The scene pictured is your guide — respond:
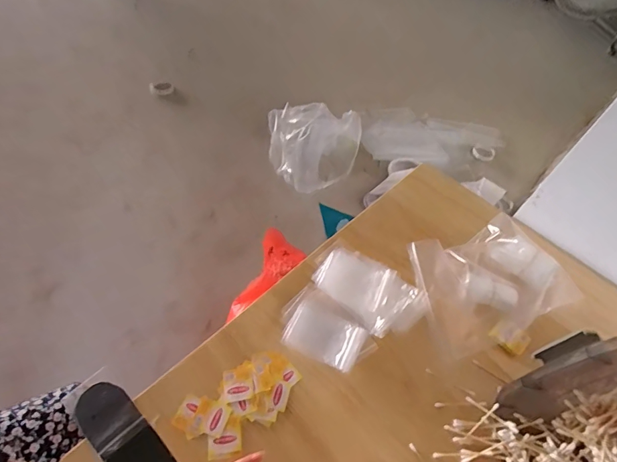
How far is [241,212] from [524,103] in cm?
188.7

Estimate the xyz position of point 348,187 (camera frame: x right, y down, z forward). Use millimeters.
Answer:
(140, -153, 1491)

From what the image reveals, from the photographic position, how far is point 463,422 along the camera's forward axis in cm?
54.7

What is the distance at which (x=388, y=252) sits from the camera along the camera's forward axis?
2.381 feet

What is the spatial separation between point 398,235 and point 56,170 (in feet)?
4.84

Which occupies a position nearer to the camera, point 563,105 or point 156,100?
point 156,100

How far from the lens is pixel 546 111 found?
237.7 cm

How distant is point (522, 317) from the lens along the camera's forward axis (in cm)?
64.3

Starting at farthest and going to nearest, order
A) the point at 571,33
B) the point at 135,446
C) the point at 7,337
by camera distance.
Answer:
the point at 571,33
the point at 7,337
the point at 135,446

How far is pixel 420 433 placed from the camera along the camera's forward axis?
538 mm

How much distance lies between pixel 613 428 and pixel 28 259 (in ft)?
5.72

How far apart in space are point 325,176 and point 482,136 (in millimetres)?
727

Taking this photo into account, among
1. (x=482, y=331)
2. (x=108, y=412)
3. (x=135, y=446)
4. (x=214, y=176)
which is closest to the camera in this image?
(x=108, y=412)

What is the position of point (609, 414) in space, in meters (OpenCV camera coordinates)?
(0.347, 0.212, 0.483)

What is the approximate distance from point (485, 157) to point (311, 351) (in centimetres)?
135.7

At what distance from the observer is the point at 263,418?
0.53 m

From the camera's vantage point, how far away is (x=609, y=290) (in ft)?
2.42

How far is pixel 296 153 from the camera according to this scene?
1358 mm

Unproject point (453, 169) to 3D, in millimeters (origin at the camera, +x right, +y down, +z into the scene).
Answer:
(544, -232, 1587)

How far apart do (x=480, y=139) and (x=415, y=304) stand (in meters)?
1.31

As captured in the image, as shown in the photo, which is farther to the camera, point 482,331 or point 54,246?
point 54,246

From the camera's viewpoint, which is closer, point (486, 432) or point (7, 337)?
point (486, 432)

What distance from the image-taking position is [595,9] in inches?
88.83
